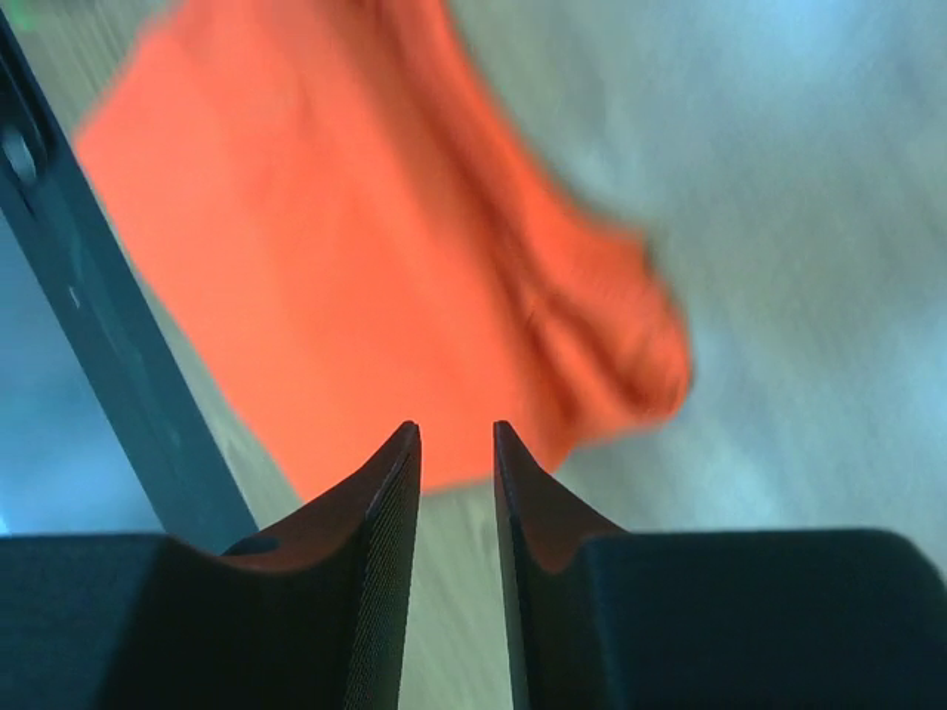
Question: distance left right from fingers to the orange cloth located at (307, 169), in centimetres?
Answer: 6.5 to the left

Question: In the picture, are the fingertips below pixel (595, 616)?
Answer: no

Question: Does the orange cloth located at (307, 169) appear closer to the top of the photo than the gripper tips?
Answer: yes

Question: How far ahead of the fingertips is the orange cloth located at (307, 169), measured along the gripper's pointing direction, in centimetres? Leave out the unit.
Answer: 13.8

